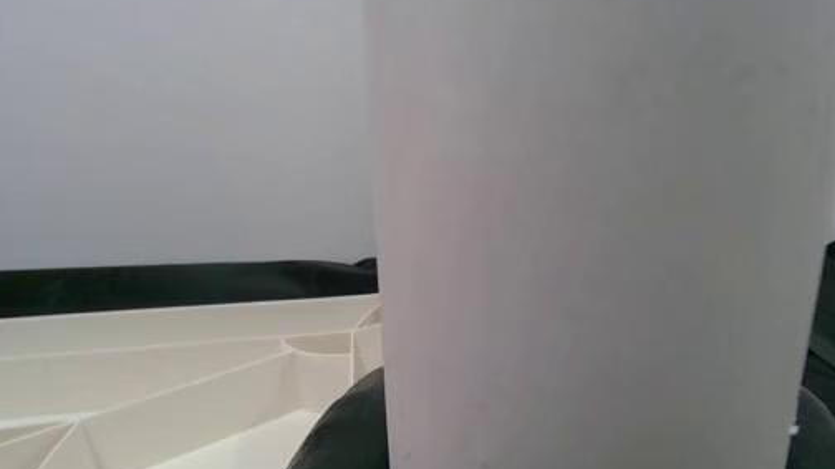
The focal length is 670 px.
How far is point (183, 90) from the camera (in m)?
0.468
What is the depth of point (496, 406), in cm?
5.3
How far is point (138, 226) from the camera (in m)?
0.492
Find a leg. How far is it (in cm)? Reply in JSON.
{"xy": [605, 254], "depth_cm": 5.1}
